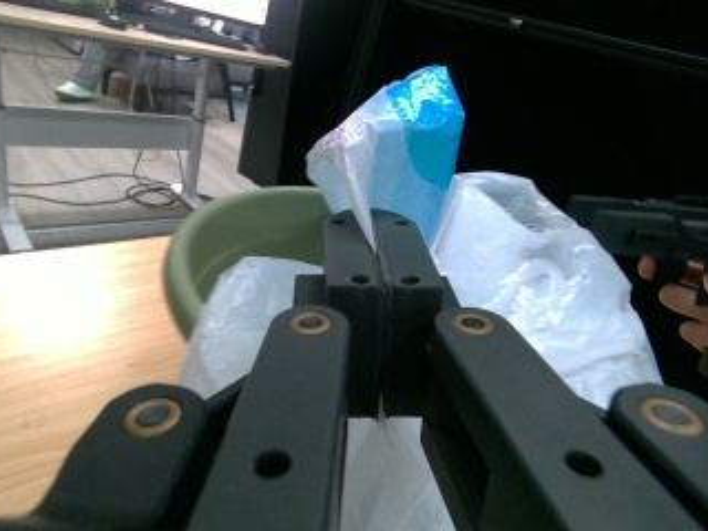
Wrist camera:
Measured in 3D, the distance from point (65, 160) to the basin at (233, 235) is 2419mm.
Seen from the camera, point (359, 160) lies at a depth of 128mm.
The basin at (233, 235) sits 256mm from the camera.
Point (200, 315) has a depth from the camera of 152mm.
